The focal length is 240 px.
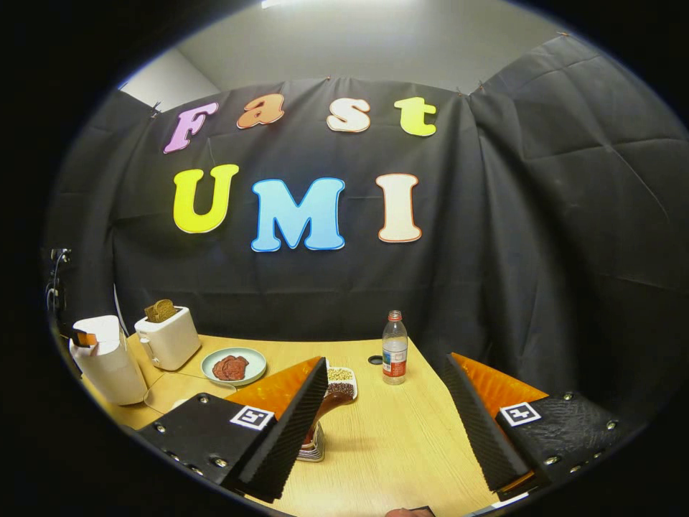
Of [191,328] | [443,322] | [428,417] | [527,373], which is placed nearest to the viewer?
[428,417]

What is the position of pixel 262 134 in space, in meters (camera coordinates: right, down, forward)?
(-0.388, -0.609, 0.838)

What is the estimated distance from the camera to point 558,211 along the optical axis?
1.402 ft

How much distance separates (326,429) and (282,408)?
0.414 meters

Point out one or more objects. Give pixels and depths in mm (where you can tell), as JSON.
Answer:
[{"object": "brown wooden spoon handle", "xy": [331, 402]}, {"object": "chopstick holder", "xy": [314, 449]}, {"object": "cooker", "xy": [108, 366]}, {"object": "plastic bottle", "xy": [394, 348], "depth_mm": 485}, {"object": "wooden table", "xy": [396, 445]}]

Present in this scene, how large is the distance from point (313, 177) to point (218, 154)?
48.3 centimetres

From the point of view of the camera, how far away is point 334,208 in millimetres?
851

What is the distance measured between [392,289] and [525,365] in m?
0.578

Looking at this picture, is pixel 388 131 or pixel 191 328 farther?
pixel 388 131

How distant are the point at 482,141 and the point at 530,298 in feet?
2.543

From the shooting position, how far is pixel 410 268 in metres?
0.845

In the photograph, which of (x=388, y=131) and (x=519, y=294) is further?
(x=388, y=131)

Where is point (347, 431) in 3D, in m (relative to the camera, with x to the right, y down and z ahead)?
(-0.016, 0.387, 0.339)

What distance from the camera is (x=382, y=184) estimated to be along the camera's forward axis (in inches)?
33.15

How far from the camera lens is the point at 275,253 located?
0.855m

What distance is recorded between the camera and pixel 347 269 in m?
0.855

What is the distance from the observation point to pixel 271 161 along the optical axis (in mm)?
844

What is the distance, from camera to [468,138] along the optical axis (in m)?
0.803
